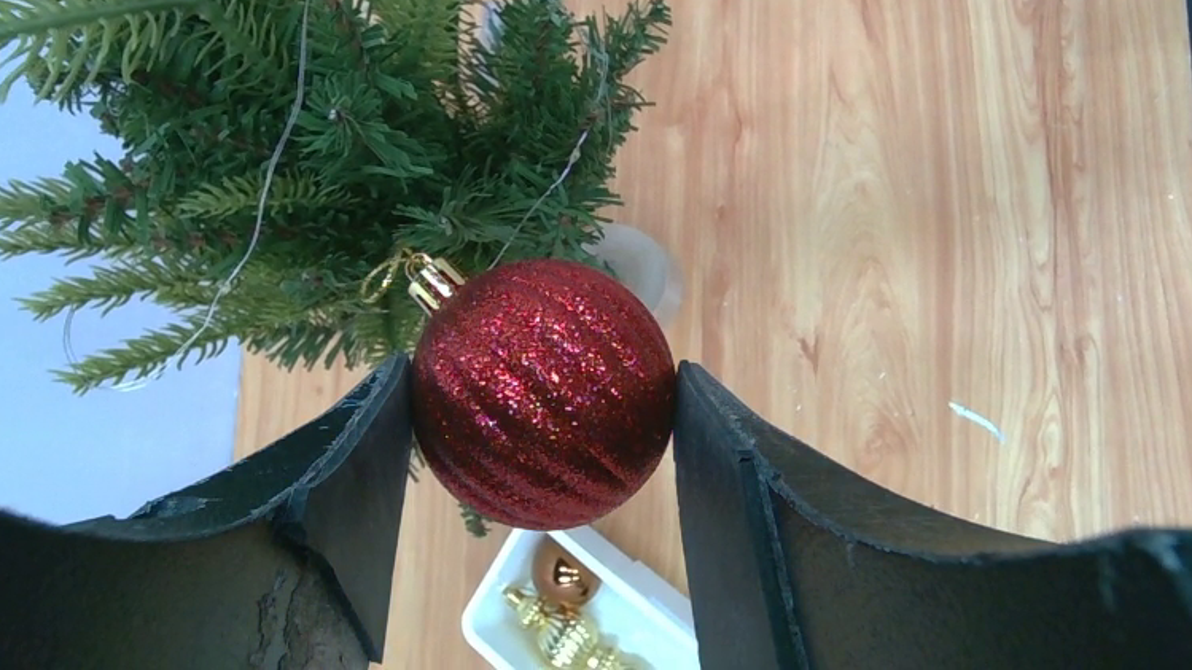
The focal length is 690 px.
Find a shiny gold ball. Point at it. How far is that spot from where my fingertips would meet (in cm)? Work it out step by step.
Where the fingertips would meet: pixel (545, 375), depth ≈ 14.9 cm
Shiny gold ball: pixel (565, 581), depth ≈ 44.4 cm
Ahead = object depth − fingertip depth = 44.4 − 14.9 = 29.5 cm
Right of the fingertips ≈ 1.0 cm
Down from the fingertips ≈ 16.9 cm
Total distance = √(ahead² + right² + down²) = √(29.5² + 1.0² + 16.9²) = 34.0 cm
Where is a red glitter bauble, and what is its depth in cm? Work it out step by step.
Location: (541, 358)
Opposite edges: (541, 260), (548, 529)
Apparent size = √((548 − 541)² + (529 − 260)²) = 269 px
Physical size ≈ 5.3 cm
Depth = focal length × physical size / apparent size = 690 × 5.3 / 269 = 13.6 cm
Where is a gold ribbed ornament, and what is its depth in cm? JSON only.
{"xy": [556, 629], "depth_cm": 44.6}
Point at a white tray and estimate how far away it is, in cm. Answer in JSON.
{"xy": [645, 599], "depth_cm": 40.3}
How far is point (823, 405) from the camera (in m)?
0.436
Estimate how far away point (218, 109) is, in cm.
16.5
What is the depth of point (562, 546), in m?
0.450
